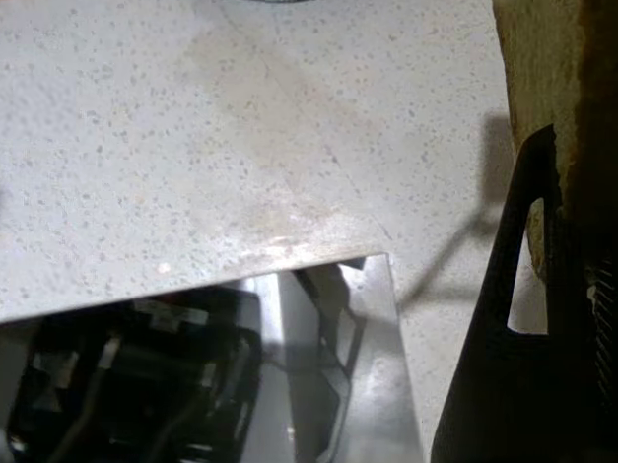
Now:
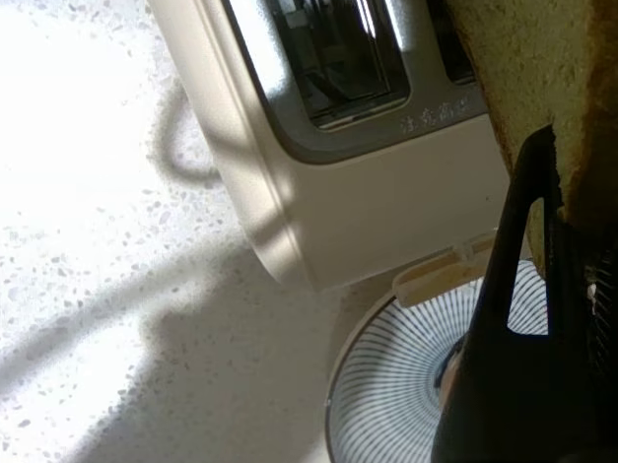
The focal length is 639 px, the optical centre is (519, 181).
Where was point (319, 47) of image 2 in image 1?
out of view
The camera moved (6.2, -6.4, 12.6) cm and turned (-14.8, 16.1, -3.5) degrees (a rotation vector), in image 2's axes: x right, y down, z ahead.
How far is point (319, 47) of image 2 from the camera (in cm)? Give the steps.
Match in image 1: out of view, so can't triangulate
Estimated depth ≈ 16.3 cm
